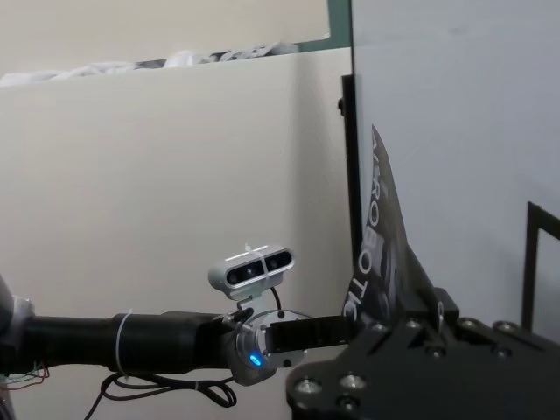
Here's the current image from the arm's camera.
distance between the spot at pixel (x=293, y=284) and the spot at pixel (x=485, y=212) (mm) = 539
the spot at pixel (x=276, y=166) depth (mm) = 767
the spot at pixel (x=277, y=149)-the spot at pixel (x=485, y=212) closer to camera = spot at pixel (x=485, y=212)
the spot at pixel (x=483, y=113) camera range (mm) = 309
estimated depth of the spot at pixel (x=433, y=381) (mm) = 99
